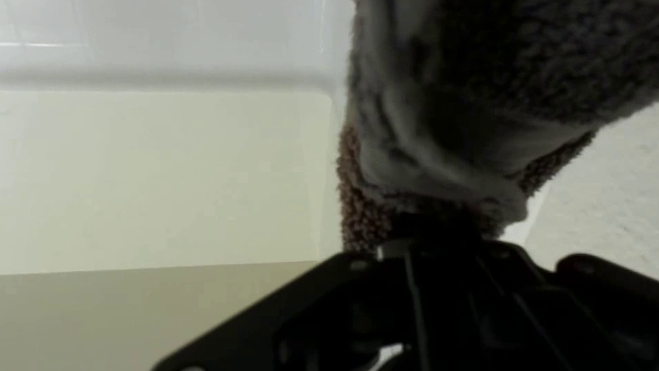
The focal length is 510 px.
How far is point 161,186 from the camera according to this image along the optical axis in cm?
119.9

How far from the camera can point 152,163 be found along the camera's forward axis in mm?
1159

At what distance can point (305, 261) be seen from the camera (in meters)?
1.415

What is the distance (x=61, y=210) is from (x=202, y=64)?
0.514 m

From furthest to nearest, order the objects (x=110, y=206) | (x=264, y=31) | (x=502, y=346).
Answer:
(x=110, y=206) → (x=264, y=31) → (x=502, y=346)

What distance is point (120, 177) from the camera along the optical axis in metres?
1.173

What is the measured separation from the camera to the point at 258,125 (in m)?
1.137

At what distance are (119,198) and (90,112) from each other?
0.231 metres

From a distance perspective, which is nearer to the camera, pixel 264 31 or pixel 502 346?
pixel 502 346

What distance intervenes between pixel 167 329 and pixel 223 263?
0.229 meters

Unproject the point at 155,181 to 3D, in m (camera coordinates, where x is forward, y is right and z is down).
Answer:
(1.189, -0.402, -0.010)

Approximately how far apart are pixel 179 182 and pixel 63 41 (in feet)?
1.263

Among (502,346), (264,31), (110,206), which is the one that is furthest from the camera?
(110,206)

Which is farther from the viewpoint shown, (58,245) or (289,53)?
(58,245)

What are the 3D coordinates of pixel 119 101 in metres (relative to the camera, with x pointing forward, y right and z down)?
(1.054, -0.431, -0.173)

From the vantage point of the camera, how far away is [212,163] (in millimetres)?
1180

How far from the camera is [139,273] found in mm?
1337

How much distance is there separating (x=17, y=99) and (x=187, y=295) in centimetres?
58.6

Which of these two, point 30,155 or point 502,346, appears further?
point 30,155

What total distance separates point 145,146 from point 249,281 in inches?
17.34

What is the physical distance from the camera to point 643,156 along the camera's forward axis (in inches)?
9.19

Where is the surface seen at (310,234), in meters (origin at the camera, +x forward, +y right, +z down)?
(1.358, -0.049, 0.130)

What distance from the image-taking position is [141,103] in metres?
1.064
